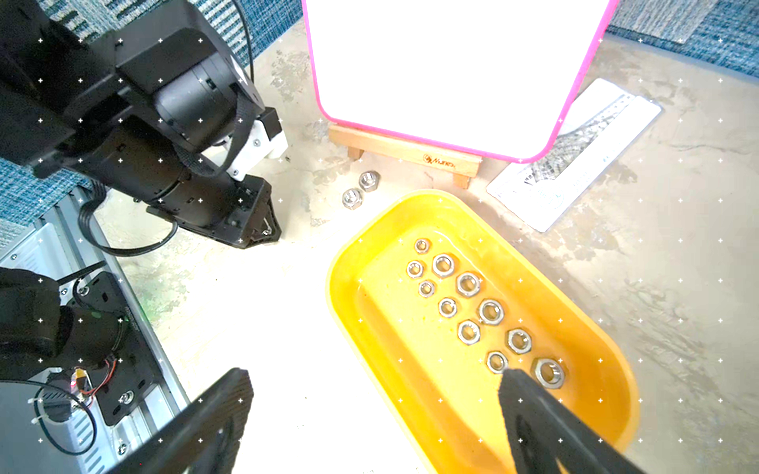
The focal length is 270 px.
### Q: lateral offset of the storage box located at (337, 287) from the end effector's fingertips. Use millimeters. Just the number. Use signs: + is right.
-41

